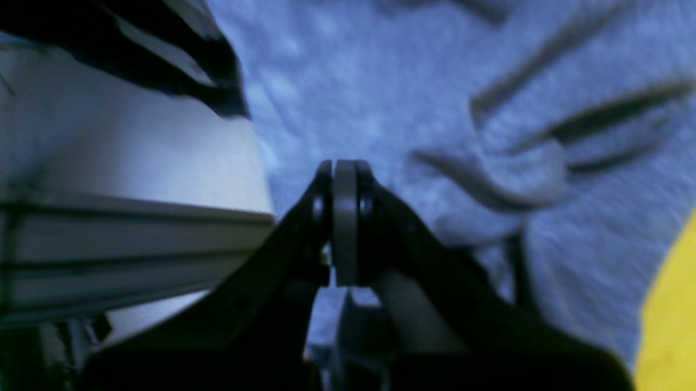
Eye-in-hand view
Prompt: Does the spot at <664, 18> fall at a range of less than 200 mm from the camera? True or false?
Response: True

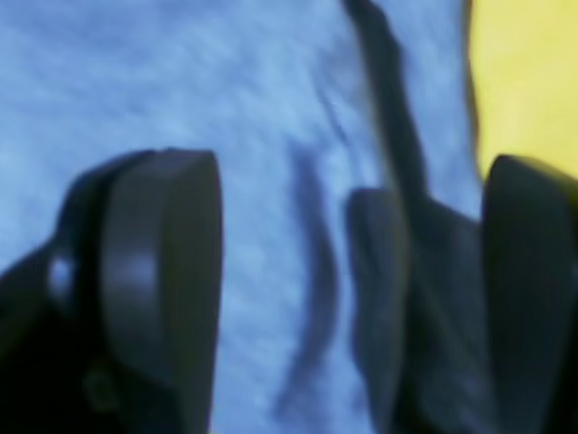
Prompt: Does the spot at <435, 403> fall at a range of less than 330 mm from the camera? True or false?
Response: True

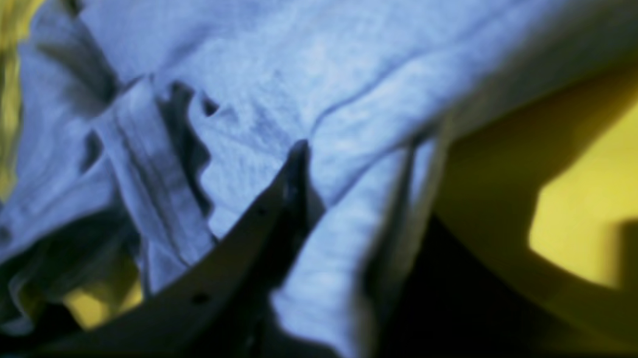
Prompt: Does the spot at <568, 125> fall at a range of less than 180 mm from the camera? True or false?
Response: True

